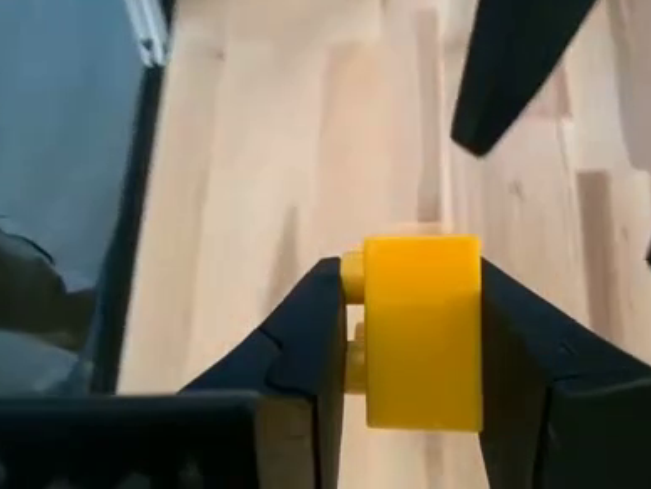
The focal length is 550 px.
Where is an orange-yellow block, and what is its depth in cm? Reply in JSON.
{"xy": [421, 269], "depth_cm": 9.1}
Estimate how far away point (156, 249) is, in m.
0.404
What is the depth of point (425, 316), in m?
0.090
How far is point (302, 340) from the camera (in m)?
0.071
